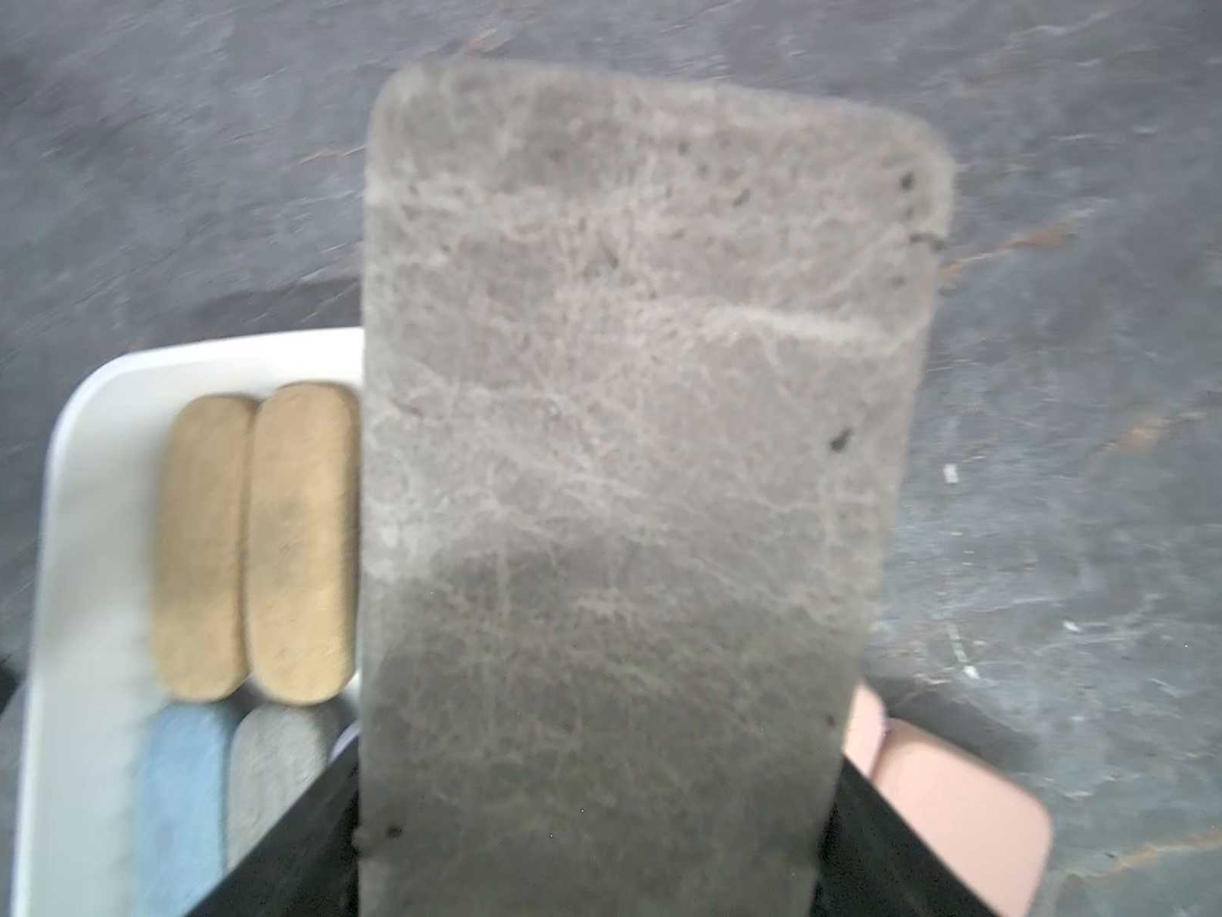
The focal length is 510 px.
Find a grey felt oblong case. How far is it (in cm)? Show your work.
Position in the image: (654, 259)
Edges: (364, 487), (894, 497)
Span in pixels = sqrt((894 - 364)**2 + (497 - 487)**2) = 530 px
True span ~ 6.4 cm
Distance from the camera = focal length * true span / span in pixels = 510 * 6.4 / 530 = 6.2 cm
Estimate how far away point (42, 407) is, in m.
0.372
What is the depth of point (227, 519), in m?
0.290
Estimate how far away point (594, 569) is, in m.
0.063
